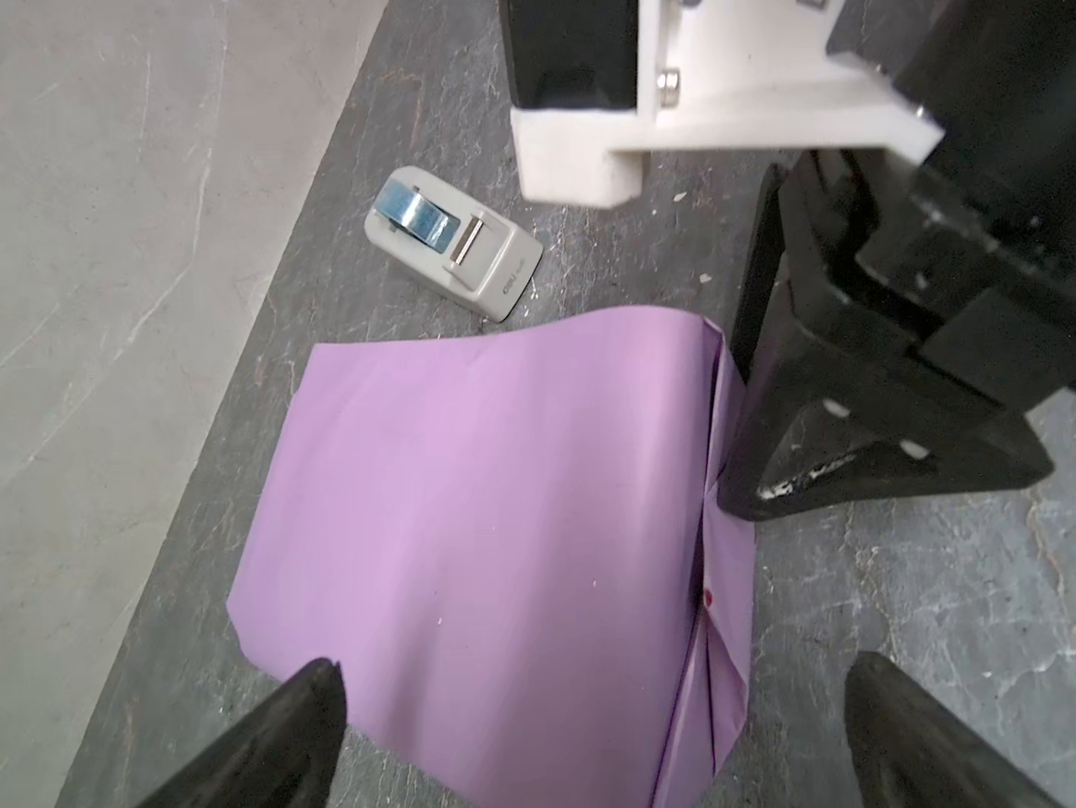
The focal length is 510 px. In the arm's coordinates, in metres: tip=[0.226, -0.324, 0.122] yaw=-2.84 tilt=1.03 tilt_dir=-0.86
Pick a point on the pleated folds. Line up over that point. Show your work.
Pleated folds: at (722, 640)
Going straight down, the gripper lands at: (701, 684)
Gap right in the picture ≈ 0.004 m
Gap up in the picture ≈ 0.010 m
Picture right, in the arm's axes = (cos(yaw), sin(yaw)) = (cos(-2.84), sin(-2.84)) = (-0.955, -0.297)
Picture up, in the arm's axes = (-sin(yaw), cos(yaw)) = (0.297, -0.955)
Move = gap right × picture right + gap up × picture up = 0.004 × (-0.955, -0.297) + 0.010 × (0.297, -0.955) = (-0.001, -0.011) m
Target = tip + move = (0.226, -0.324) + (-0.001, -0.011) = (0.225, -0.335) m
Distance to move = √((-0.001)² + (-0.011)²) = 0.011 m
Lined up before the move (within 0.02 m)? 0.011 < 0.02, so yes
